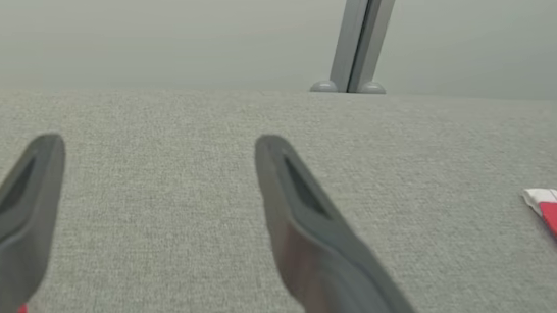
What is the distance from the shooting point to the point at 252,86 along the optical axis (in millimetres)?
723

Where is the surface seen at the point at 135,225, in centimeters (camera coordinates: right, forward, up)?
(-7.4, 25.4, -3.7)

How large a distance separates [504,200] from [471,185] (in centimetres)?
1.9

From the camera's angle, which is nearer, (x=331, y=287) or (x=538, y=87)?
(x=331, y=287)

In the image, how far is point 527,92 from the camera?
81.1 cm

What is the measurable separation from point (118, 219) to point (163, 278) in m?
0.047

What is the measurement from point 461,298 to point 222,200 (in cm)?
12.2

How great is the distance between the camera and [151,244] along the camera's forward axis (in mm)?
245

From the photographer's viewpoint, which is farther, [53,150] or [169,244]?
[169,244]

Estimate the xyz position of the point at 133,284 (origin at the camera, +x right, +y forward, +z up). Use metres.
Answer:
(-0.065, 0.223, -0.059)

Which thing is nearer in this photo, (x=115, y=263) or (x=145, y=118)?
(x=115, y=263)

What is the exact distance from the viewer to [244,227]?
0.870 feet

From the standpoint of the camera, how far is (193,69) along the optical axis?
0.693 m

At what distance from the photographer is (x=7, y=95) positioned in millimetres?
371

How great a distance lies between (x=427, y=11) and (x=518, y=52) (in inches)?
6.09

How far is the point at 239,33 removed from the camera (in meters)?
0.675

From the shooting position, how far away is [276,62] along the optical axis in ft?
2.333

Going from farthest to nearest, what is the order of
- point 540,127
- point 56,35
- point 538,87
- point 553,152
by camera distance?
1. point 538,87
2. point 56,35
3. point 540,127
4. point 553,152

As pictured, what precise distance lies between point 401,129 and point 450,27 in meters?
0.406

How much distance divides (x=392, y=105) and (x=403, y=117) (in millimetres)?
26

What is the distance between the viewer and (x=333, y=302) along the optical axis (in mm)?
73

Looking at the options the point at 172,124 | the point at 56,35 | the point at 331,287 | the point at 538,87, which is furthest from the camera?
the point at 538,87

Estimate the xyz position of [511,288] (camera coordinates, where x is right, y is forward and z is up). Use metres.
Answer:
(0.106, 0.261, -0.060)
